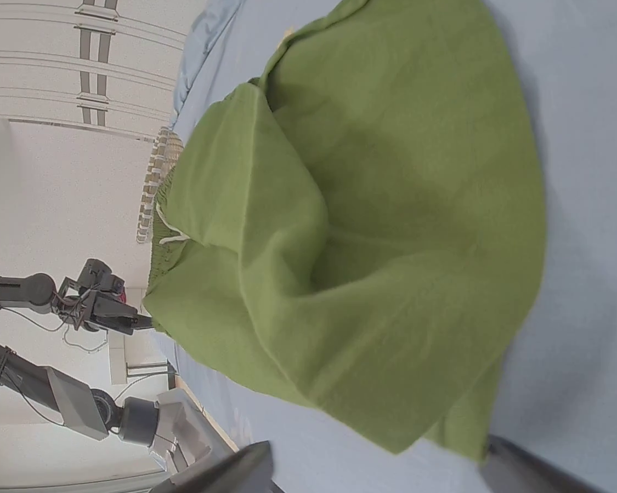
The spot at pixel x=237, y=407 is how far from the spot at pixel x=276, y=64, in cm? 29.7 cm
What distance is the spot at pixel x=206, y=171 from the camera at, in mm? 272 mm
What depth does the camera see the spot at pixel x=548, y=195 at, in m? 0.070 m
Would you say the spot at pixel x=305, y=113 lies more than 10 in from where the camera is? no
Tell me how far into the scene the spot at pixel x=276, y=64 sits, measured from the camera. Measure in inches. 8.3 in
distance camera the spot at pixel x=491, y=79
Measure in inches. 3.4 in
